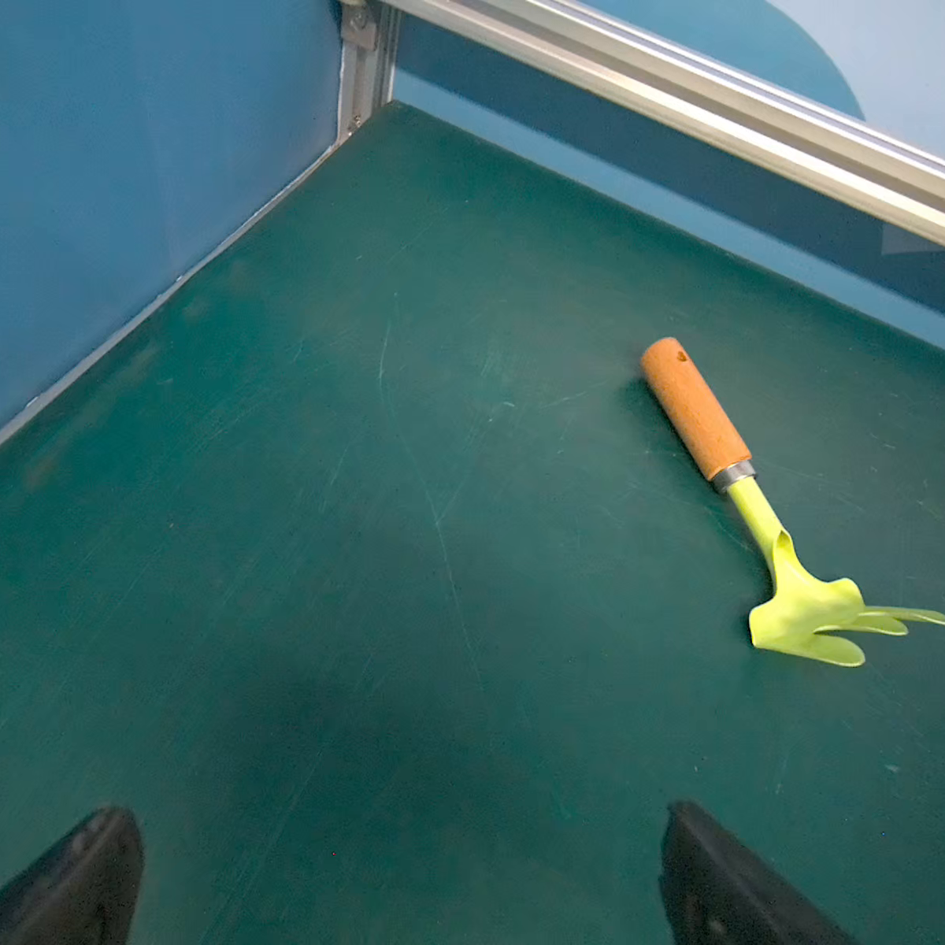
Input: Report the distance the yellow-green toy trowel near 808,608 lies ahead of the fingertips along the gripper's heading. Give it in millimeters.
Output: 123 mm along the approach axis.
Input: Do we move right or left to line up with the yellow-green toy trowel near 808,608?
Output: Hmm, right.
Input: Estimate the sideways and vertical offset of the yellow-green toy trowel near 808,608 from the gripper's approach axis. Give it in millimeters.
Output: It's 175 mm right and 52 mm down in the gripper's frame.
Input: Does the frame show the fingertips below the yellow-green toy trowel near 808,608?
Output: Yes.
